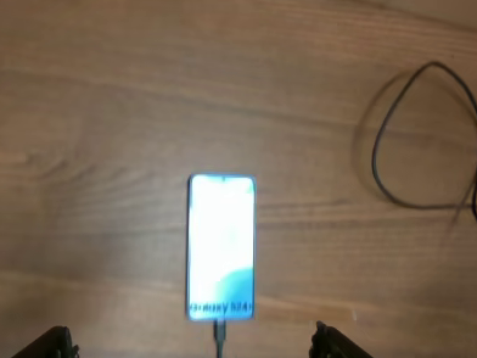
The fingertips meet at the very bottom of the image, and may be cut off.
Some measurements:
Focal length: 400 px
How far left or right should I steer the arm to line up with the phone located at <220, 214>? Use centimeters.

4.2 cm to the right or so.

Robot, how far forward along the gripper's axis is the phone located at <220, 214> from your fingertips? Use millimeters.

Around 319 mm forward.

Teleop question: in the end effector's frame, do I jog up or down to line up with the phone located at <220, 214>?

Move down.

